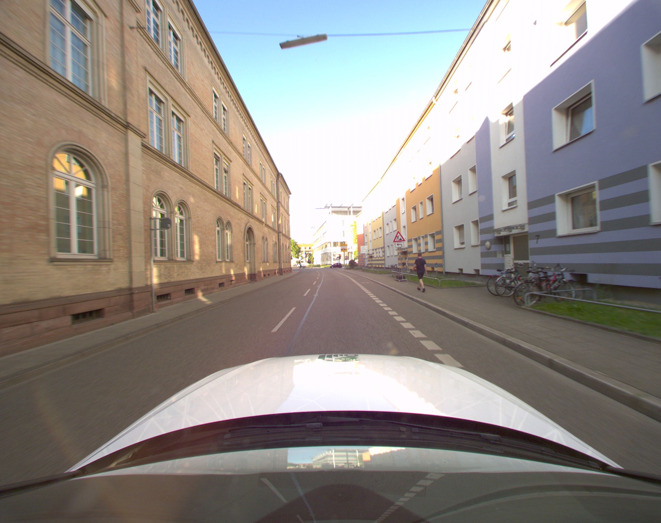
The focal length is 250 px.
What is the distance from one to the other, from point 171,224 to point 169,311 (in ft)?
9.78

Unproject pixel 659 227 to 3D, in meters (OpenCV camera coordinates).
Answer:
(7.21, -0.71, 5.50)

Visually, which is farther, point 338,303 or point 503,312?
point 338,303

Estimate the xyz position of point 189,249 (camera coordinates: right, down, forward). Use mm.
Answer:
(-6963, -484, 11832)

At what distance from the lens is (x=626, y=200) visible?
20.0 feet

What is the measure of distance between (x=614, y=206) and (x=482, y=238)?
5.83m

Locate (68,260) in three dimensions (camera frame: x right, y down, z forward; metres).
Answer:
(-6.26, 0.00, 5.81)

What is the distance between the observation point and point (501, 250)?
11.3 m

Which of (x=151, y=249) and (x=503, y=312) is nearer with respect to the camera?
(x=503, y=312)

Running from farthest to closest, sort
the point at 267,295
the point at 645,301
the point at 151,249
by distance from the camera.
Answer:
1. the point at 267,295
2. the point at 151,249
3. the point at 645,301

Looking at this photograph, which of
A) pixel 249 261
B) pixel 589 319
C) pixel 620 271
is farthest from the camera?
pixel 249 261

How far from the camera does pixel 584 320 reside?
4.90m

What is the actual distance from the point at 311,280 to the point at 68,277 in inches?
631

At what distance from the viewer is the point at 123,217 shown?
7.51 metres

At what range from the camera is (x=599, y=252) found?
678cm

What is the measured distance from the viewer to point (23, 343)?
190 inches

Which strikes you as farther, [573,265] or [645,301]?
[573,265]

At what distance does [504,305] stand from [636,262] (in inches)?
115

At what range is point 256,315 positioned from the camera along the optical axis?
24.4ft

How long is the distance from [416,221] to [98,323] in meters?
20.6

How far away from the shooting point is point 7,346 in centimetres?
456

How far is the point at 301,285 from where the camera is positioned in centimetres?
1687

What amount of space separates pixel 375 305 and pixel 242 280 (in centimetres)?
1331
